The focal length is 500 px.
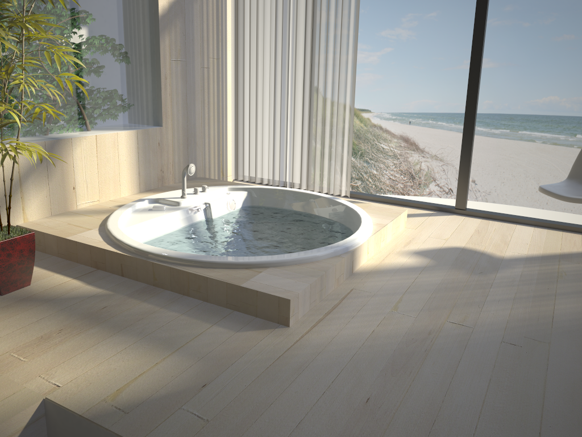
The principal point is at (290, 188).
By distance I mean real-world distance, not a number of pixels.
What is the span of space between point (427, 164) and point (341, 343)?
12.4 m

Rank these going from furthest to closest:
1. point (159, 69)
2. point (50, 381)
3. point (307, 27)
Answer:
point (307, 27), point (159, 69), point (50, 381)

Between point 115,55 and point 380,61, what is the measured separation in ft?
35.3

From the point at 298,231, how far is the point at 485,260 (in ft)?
3.75

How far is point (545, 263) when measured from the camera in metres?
2.87

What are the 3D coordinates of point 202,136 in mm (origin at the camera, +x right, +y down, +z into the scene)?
(-752, -442, 4279)

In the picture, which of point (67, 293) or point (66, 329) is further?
point (67, 293)

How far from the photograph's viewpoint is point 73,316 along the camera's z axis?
213 cm

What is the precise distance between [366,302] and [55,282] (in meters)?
1.51

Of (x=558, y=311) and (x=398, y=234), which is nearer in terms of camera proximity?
(x=558, y=311)

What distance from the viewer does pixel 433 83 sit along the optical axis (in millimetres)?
13282

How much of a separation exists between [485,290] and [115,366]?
1742 mm

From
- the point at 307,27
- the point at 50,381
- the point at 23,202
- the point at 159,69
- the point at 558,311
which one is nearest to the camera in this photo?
the point at 50,381

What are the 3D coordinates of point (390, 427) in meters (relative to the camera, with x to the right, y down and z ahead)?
(0.30, 0.72, 1.51)

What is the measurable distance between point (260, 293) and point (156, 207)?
1.39m

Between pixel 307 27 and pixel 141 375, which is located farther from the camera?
pixel 307 27

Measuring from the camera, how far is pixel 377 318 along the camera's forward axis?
85.7 inches

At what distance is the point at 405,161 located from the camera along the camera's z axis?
45.4 ft

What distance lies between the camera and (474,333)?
207cm

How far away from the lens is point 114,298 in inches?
90.8

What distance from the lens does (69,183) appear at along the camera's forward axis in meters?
3.19

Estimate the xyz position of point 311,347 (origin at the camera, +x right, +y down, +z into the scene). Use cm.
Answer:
(8, 61, 194)

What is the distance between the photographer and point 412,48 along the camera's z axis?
518 inches
